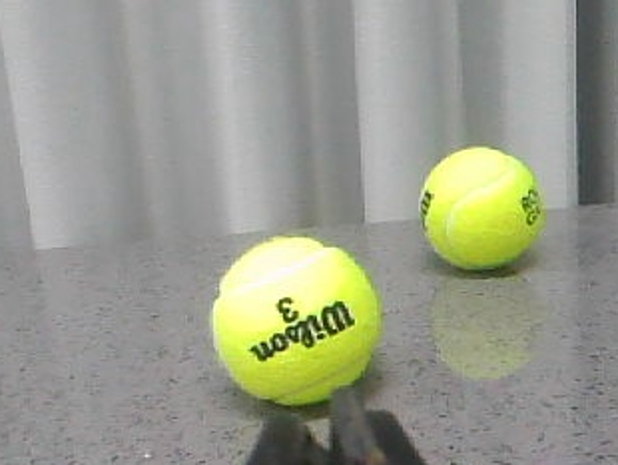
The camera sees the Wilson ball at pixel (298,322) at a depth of 37.0 cm.
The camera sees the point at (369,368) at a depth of 43.0 cm.
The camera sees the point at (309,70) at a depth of 66.6 cm.
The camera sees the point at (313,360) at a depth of 37.3 cm.
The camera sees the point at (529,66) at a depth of 65.3 cm.
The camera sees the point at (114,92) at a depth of 66.6 cm.
